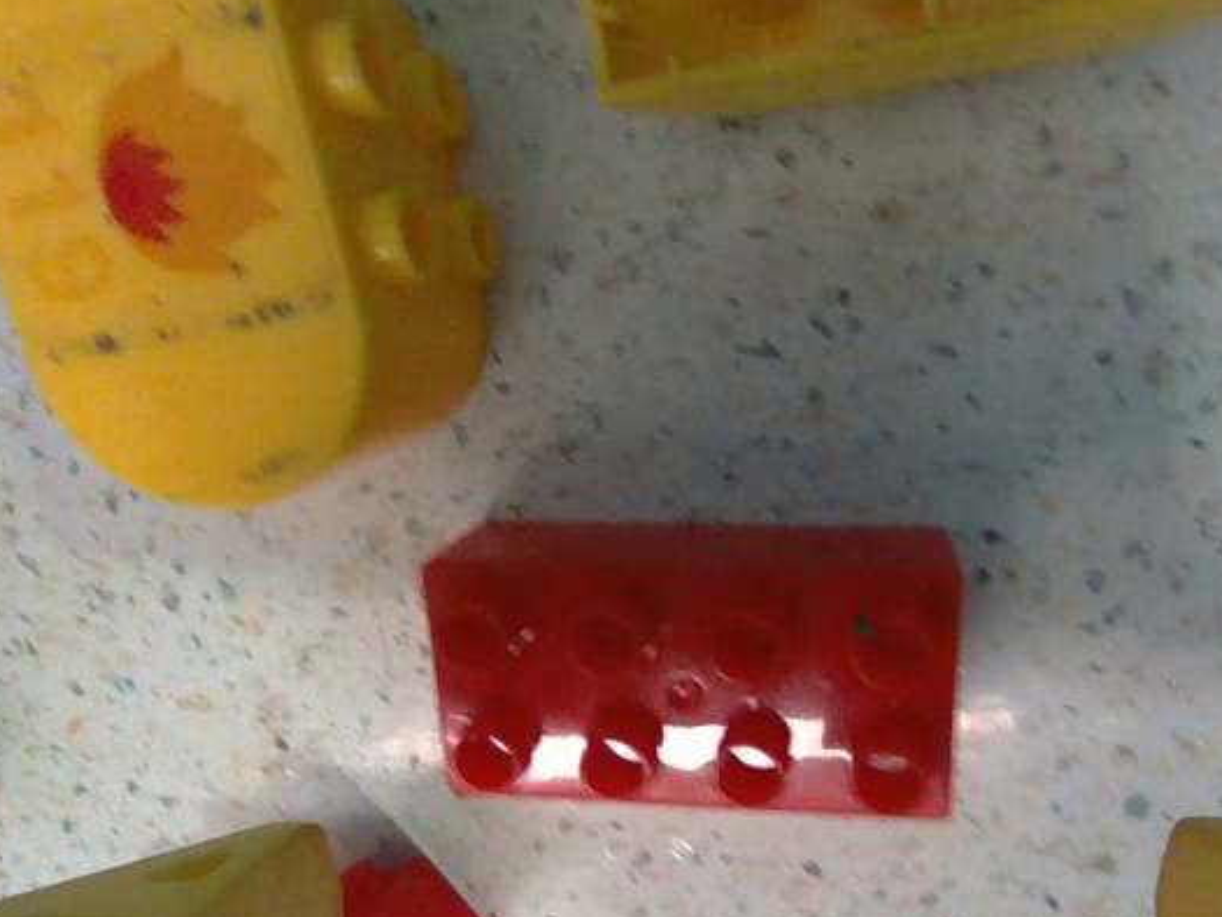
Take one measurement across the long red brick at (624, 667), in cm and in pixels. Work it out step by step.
Real span ≈ 6.1 cm
Endpoints: (434, 664), (958, 673)
Apparent span = √((958 − 434)² + (673 − 664)²) = 524 px
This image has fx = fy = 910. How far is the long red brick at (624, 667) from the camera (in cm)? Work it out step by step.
Distance from the camera = focal length × real span / apparent span = 910 × 6.1 / 524 = 10.6 cm
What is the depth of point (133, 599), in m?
0.138
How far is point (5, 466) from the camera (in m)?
0.134
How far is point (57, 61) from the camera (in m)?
0.084
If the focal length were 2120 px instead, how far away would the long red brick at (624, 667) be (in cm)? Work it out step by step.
Distance from the camera = focal length × real span / apparent span = 2120 × 6.1 / 524 = 24.7 cm
